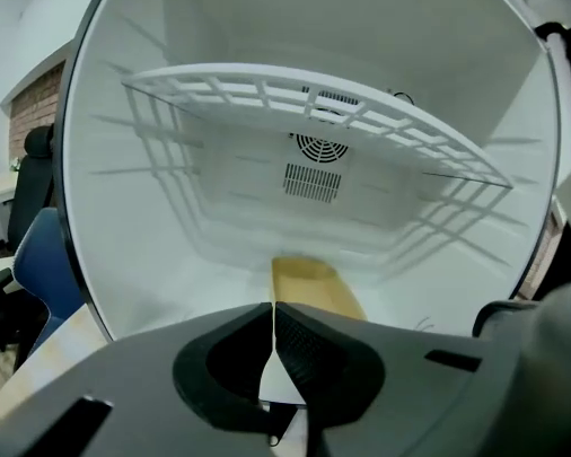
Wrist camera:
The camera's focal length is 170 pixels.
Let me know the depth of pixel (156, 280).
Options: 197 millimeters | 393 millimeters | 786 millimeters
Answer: 197 millimeters
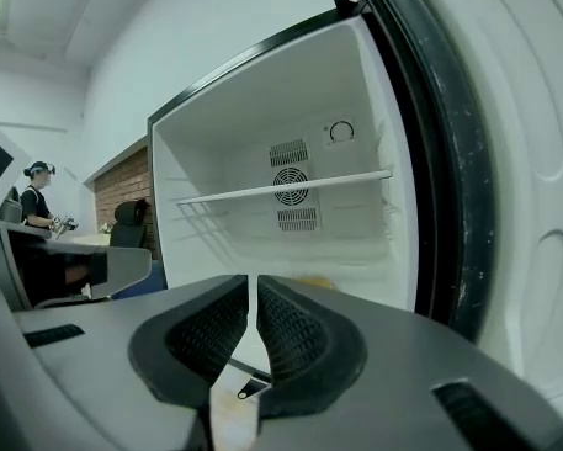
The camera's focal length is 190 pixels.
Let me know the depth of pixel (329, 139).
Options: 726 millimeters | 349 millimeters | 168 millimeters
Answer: 349 millimeters
